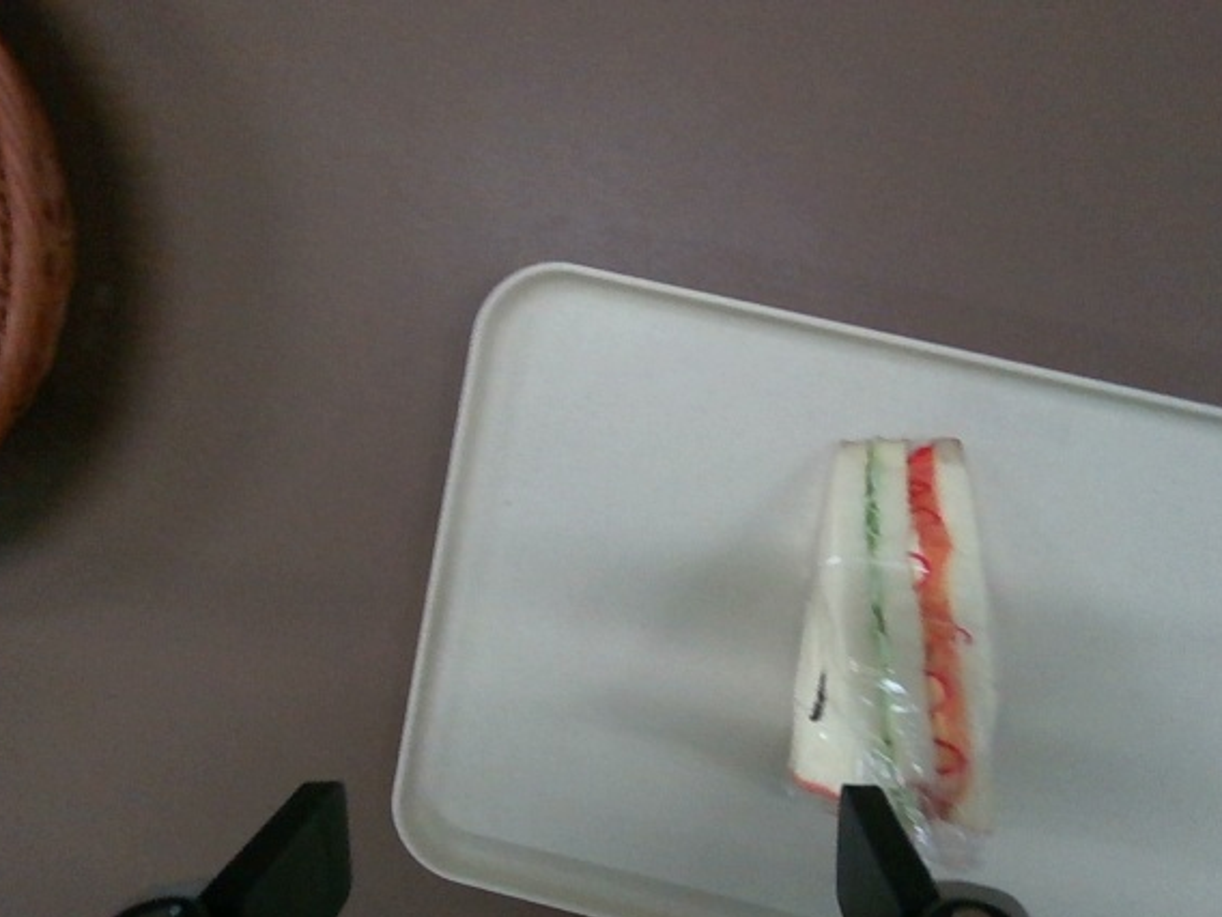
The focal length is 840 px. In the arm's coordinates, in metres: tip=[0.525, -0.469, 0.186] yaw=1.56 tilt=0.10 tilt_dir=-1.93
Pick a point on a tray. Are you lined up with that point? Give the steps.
Tray: pixel (614, 625)
Where the gripper would land: (672, 597)
Gap right in the picture: about -0.024 m
Gap up in the picture: about -0.012 m
Picture right, in the arm's axes = (cos(yaw), sin(yaw)) = (cos(1.56), sin(1.56)) = (0.011, 1.000)
Picture up, in the arm's axes = (-sin(yaw), cos(yaw)) = (-1.000, 0.011)
Move = gap right * picture right + gap up * picture up = -0.024 * (0.011, 1.000) + (-0.012) * (-1.000, 0.011) = (0.012, -0.024) m
Goal = tip + move = (0.525, -0.469) + (0.012, -0.024) = (0.537, -0.493) m
Distance to move = sqrt(0.012^2 + (-0.024)^2) = 0.027 m
Lined up (within 0.02 m)? 0.027 >= 0.02, so no
